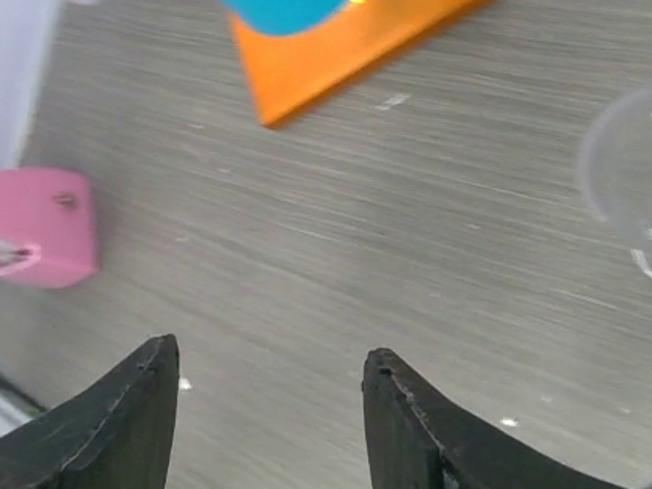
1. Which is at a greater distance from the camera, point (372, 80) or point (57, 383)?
point (57, 383)
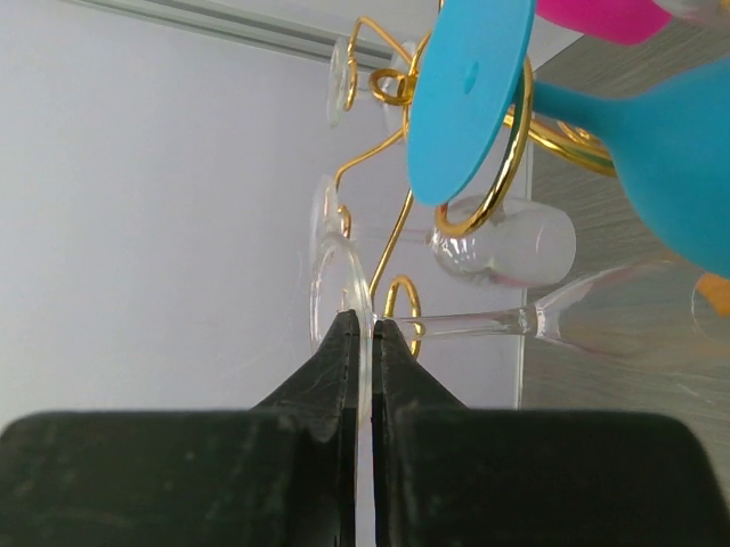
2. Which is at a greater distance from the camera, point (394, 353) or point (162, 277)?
point (162, 277)
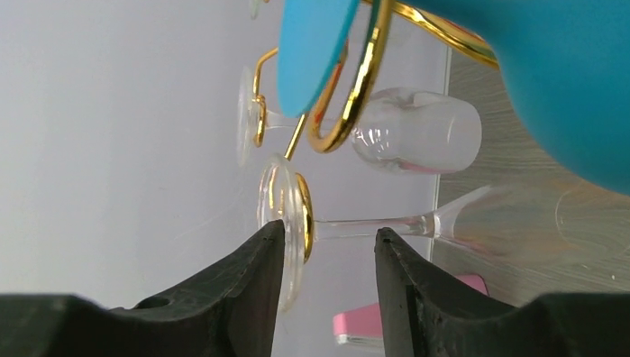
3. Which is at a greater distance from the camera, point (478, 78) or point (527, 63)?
point (478, 78)
